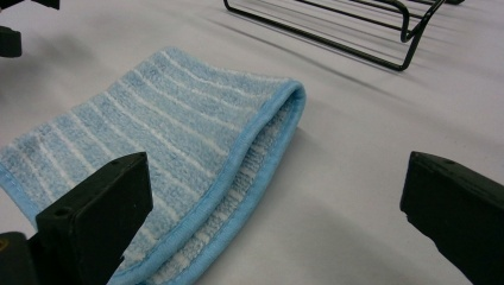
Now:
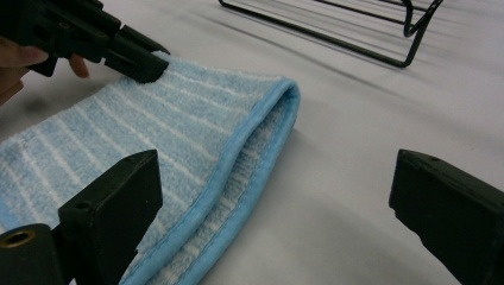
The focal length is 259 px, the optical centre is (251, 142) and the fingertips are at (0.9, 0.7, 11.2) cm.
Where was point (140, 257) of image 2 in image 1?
[155, 242]
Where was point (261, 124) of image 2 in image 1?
[269, 123]
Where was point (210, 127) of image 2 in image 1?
[222, 124]
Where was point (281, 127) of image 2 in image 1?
[287, 126]
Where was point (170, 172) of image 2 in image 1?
[182, 165]
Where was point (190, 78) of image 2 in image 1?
[201, 79]
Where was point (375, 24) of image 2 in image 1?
[373, 29]
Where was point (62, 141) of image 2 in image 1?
[77, 136]
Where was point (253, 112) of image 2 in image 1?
[262, 111]
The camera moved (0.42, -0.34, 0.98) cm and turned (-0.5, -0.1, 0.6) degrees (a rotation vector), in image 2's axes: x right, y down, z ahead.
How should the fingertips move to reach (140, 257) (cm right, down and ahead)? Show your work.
In image 1: (155, 242)
Lens distortion: small
Corrected for the turn = (155, 242) rotated by (0.5, 0.1, -0.6) degrees = (157, 240)
Parallax in x = 157 - 140 = 17 px
Pixels from centre = 157 - 251 = -94 px
Depth = (focal length × move right - pixels from centre × move ahead) / parallax = (259 × 0.42 - (-94) × 0.98) / 17 = (108.78 - (-92.12)) / 17 = 200.9 / 17 = 11.8 cm
Right of the camera = (x - centre x) × depth / focal length = (140 - 251) × 11.8 / 259 = -5.1 cm
Down from the camera = (y - centre y) × depth / focal length = (257 - 142) × 11.8 / 259 = 5.2 cm
Offset = (right, down, depth) - fingertips = (-5.1, 5.2, 11.8) - (0.9, 0.7, 11.2) = (-6.0, 4.5, 0.6) cm
Between the fingers? no
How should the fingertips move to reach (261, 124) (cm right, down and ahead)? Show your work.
In image 1: (269, 123)
Lens distortion: small
Corrected for the turn = (269, 123) rotated by (0.5, 0.1, -0.6) degrees = (269, 121)
Parallax in x = 269 - 261 = 8 px, too small to triangulate
Depth ≈ 14.2 cm
Right of the camera = (x - centre x) × depth / focal length = (261 - 251) × 14.2 / 259 = 0.5 cm
Down from the camera = (y - centre y) × depth / focal length = (124 - 142) × 14.2 / 259 = -1.0 cm
Offset = (right, down, depth) - fingertips = (0.5, -1.0, 14.2) - (0.9, 0.7, 11.2) = (-0.4, -1.7, 3.0) cm
Between the fingers? no
